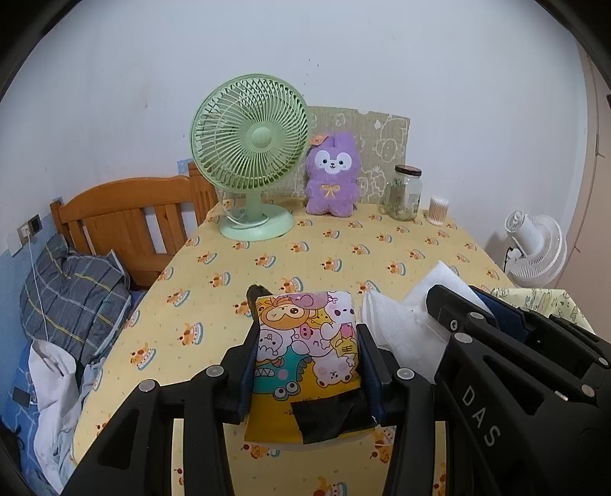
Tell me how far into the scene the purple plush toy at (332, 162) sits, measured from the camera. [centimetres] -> 53.5 centimetres
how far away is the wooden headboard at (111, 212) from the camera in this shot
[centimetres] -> 63.6 centimetres
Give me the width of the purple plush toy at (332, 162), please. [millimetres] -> 127 millimetres
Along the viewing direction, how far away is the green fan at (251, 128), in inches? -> 12.5 inches
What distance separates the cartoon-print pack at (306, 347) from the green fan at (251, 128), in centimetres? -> 34.7 centimetres
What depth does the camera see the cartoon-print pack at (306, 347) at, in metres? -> 0.097 metres
